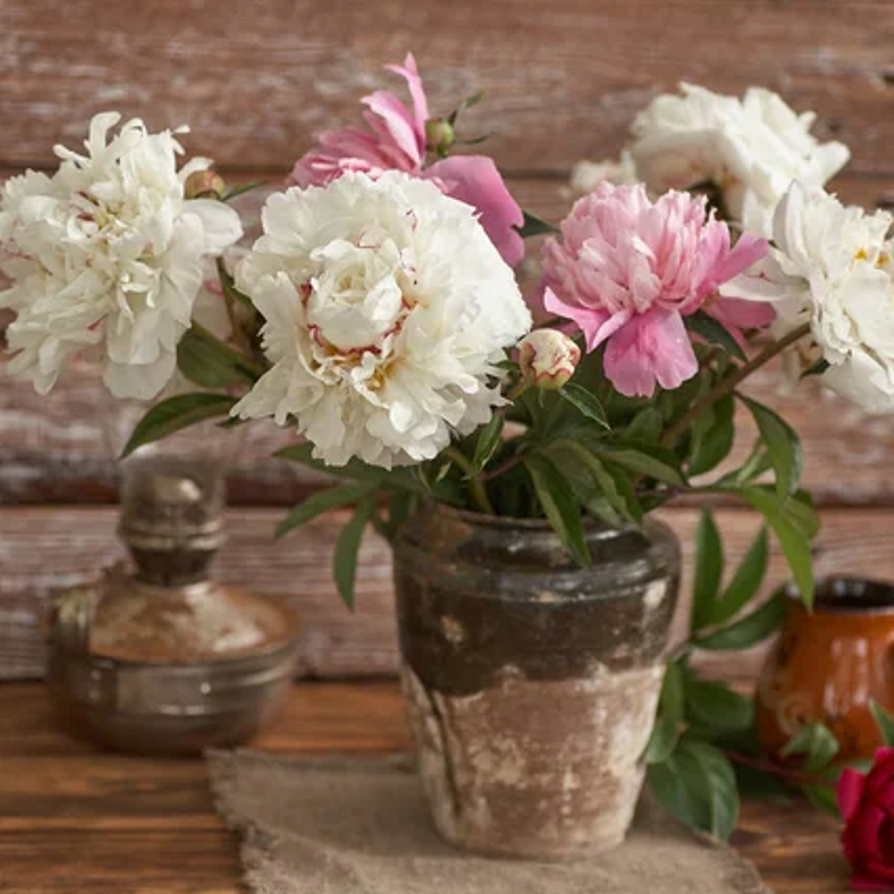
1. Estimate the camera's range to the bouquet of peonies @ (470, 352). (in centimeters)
I'd estimate 109.6 centimeters.
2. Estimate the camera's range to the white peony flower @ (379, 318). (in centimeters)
I'd estimate 107.3 centimeters.
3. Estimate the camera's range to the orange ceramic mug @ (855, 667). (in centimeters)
I'd estimate 138.7 centimeters.
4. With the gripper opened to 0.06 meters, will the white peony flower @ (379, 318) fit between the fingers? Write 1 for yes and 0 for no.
0
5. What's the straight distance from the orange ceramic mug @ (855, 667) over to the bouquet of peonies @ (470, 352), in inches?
I'd say 15.6 inches.
